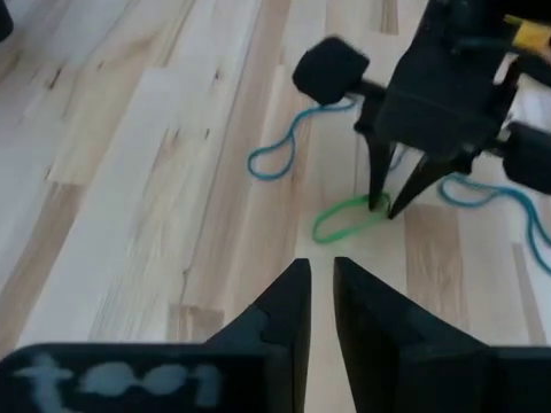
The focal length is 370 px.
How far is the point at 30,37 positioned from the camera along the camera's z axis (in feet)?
1.320

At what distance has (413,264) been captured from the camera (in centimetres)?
28.7

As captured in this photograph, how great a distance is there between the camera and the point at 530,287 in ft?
0.917

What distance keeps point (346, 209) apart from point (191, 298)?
142 millimetres

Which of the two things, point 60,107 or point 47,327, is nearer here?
point 47,327

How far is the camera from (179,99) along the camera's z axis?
0.366 m

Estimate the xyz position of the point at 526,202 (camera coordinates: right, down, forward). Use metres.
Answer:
(0.223, -0.004, 0.319)

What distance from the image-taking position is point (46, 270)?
0.906 feet

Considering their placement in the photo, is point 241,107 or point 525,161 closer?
point 525,161

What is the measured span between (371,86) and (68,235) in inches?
9.97

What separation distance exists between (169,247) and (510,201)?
29.3 cm

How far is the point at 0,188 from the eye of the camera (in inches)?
12.17

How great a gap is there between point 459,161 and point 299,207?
0.416 ft

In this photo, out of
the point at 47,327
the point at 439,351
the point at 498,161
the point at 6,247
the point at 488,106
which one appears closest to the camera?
the point at 439,351

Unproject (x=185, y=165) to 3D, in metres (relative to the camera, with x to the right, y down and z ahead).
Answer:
(-0.078, -0.035, 0.327)

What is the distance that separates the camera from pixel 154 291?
27.1 centimetres

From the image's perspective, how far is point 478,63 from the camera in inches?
8.10

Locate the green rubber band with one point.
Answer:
(347,218)
